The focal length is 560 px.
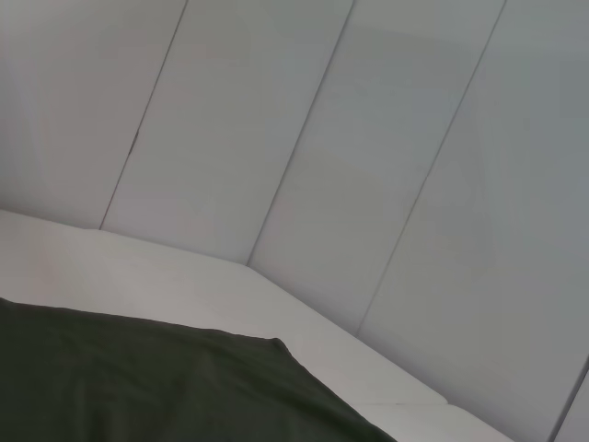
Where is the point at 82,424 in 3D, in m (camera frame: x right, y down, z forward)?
(-0.153, 0.148, 0.419)

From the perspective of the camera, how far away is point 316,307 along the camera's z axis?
1.208 meters

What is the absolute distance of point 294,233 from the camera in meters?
1.283

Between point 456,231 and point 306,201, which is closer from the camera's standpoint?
point 456,231

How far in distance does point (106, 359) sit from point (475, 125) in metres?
0.805

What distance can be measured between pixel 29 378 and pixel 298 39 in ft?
3.173

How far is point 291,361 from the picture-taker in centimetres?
76.1

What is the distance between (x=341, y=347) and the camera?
978mm

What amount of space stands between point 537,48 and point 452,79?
6.30 inches

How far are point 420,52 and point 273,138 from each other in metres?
0.361

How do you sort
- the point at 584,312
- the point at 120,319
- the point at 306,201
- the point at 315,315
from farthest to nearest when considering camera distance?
the point at 306,201 → the point at 315,315 → the point at 584,312 → the point at 120,319

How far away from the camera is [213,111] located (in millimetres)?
1142

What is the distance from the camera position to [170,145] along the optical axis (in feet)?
3.617

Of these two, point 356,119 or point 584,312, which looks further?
point 356,119

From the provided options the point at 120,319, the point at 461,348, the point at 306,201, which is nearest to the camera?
the point at 120,319

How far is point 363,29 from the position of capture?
1.262m

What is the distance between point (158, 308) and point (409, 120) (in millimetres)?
662

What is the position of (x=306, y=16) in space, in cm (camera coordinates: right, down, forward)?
(4.0, -45.4, 122.4)

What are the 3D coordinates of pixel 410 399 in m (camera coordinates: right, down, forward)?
(0.184, 0.263, 0.850)

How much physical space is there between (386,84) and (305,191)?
0.294 meters

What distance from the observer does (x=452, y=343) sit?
39.47 inches

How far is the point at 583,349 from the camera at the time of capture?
866 millimetres
